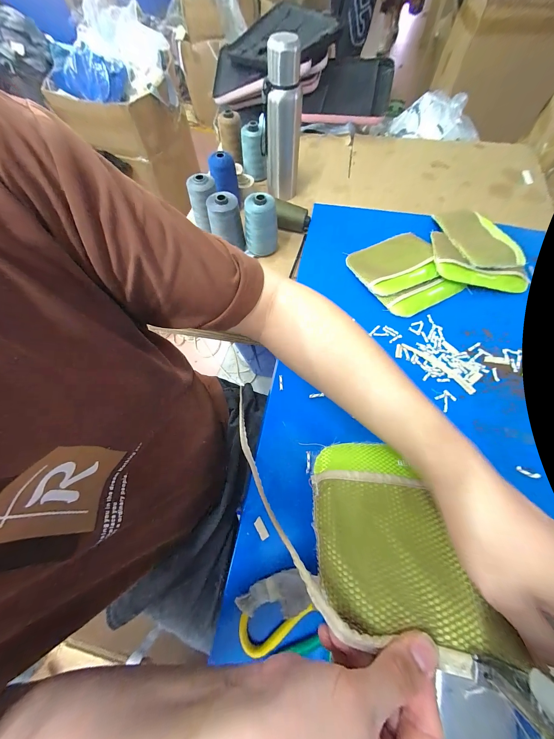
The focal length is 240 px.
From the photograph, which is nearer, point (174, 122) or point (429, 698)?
point (429, 698)

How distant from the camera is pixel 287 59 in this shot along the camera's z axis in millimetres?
455

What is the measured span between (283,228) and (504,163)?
2.250 ft

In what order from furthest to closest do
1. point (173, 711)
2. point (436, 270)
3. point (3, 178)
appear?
point (436, 270)
point (173, 711)
point (3, 178)

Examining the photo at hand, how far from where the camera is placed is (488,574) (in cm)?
15.0

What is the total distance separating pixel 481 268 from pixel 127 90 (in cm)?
157.6

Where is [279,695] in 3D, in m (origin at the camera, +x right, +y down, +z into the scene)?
(0.002, 0.188, 0.138)

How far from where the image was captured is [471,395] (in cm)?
40.5

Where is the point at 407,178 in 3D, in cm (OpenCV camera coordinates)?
(37.1, -54.4, 68.1)

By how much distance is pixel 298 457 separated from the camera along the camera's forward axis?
1.219 feet

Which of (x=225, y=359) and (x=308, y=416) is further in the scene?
(x=225, y=359)

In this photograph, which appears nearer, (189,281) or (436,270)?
(189,281)

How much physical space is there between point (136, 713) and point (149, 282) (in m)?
0.296

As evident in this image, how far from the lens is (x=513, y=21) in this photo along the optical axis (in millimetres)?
1107

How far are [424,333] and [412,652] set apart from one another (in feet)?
1.448

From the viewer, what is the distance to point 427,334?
1.500 feet

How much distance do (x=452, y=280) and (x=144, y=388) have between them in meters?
0.590

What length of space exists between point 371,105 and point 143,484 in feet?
4.523

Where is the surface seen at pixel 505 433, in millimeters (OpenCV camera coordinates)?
(370, 104, 387)

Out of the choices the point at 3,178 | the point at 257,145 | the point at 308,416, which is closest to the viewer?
the point at 3,178

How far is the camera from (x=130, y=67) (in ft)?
3.336

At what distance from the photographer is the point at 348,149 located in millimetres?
747

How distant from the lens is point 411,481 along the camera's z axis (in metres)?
0.213
